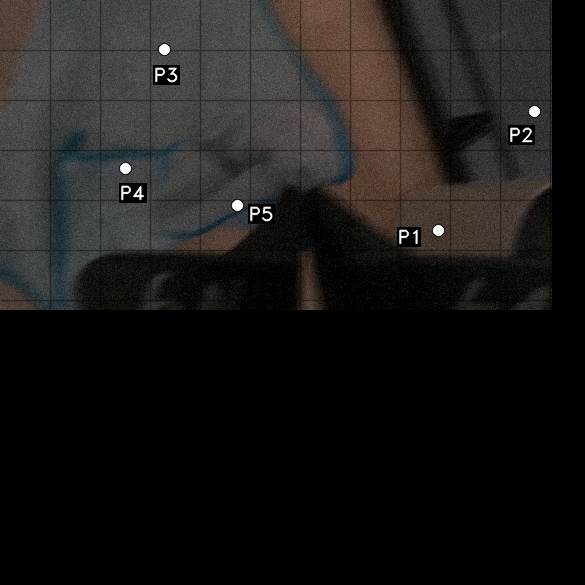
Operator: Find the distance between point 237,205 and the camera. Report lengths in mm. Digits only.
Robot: 127
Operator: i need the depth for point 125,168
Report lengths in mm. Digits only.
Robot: 246
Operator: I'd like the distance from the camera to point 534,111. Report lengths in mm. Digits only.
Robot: 1827
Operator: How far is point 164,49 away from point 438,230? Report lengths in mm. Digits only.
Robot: 315
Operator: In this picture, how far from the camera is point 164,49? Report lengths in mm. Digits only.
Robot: 262
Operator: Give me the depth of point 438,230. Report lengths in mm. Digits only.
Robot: 271
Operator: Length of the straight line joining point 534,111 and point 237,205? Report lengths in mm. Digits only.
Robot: 2442
